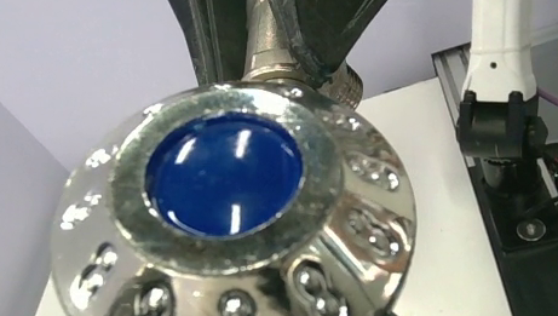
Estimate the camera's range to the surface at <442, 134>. approximately 74.9 centimeters
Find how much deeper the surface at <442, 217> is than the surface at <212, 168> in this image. approximately 58.4 centimeters
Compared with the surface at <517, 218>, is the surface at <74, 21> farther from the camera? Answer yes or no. yes
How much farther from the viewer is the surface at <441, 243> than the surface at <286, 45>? approximately 49.3 centimeters
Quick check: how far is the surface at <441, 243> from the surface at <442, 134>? approximately 18.9 centimeters
